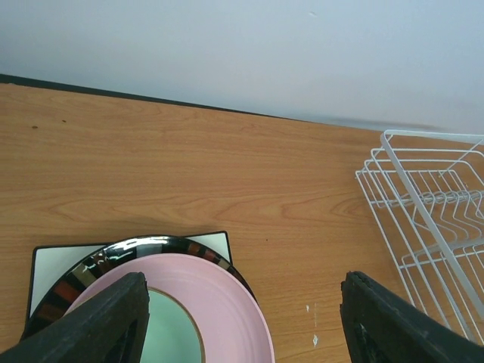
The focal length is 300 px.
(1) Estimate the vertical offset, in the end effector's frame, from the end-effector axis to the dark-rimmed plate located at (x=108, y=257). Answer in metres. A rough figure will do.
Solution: The up/down offset of the dark-rimmed plate located at (x=108, y=257) from the tool axis, in the end effector's frame, is 0.12 metres down.
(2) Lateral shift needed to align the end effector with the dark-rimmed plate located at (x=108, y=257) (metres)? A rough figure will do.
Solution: Roughly 0.14 metres to the left for the dark-rimmed plate located at (x=108, y=257).
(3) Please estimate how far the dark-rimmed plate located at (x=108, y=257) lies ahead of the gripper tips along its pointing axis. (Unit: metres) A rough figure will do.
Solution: 0.17 metres more.
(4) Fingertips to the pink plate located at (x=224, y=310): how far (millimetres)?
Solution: I'd put it at 235 millimetres.
